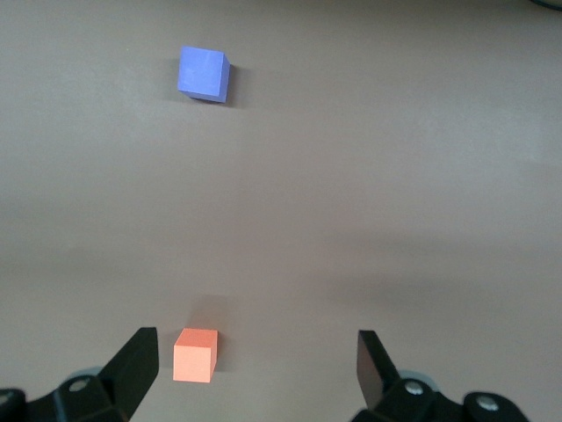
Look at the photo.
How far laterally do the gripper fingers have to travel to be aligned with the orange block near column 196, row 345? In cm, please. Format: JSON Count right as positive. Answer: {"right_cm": -12.8}
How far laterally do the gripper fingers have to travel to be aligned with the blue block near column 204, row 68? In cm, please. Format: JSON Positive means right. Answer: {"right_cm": -9.6}
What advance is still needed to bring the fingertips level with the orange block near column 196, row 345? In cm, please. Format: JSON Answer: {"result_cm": 36.9}
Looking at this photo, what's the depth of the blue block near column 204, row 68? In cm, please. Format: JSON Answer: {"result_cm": 47.2}
